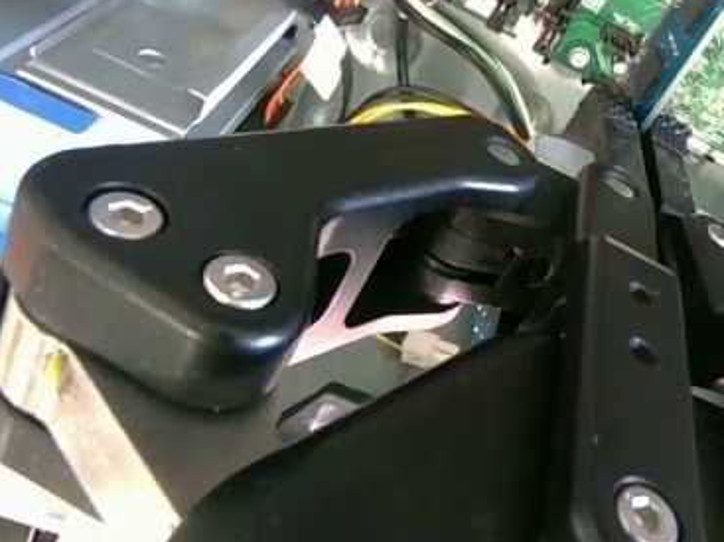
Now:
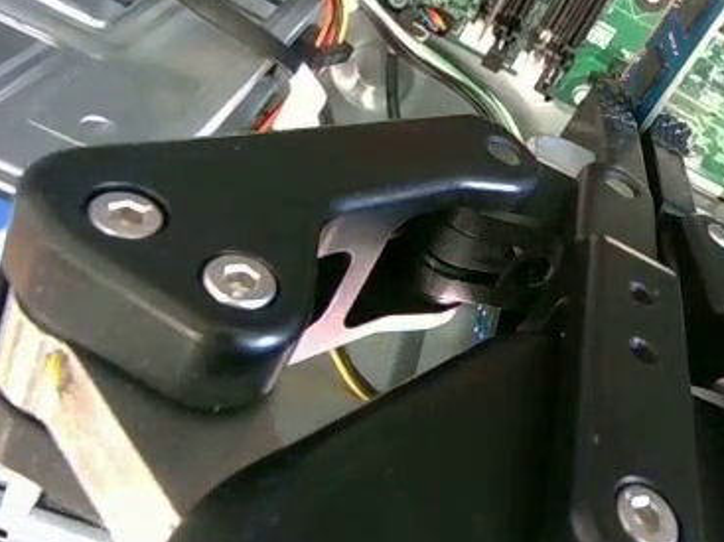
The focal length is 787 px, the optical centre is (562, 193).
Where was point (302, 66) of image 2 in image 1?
[326, 17]
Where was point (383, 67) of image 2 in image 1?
[394, 32]
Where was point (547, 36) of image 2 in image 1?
[545, 0]
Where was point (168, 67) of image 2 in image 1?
[209, 14]
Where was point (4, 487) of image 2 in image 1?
hidden
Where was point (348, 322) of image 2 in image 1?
on the gripper
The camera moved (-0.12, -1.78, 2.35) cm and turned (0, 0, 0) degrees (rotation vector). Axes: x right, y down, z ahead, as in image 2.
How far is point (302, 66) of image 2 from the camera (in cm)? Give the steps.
In image 1: (326, 17)
Lens distortion: small
Without the rotation = (326, 17) rotated by (0, 0, 0) degrees = (326, 17)
Shift in y = 17 - 66 = -49 px
Pixels from centre = 17 - 193 = -176 px
Depth = (focal length * move down - pixels from centre * move ahead) / shift = (787 * (-1.78) - (-176) * 2.35) / (-49) = (-1400.86 - (-413.6)) / (-49) = -987.26 / (-49) = 20.1 cm
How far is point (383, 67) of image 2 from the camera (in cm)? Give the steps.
In image 1: (394, 32)
Lens distortion: small
Without the rotation = (394, 32) rotated by (0, 0, 0) degrees = (394, 32)
Shift in y = 32 - 67 = -35 px
Pixels from centre = 32 - 193 = -161 px
Depth = (focal length * move down - pixels from centre * move ahead) / shift = (787 * (-1.78) - (-161) * 2.35) / (-35) = (-1400.86 - (-378.35)) / (-35) = -1022.51 / (-35) = 29.2 cm
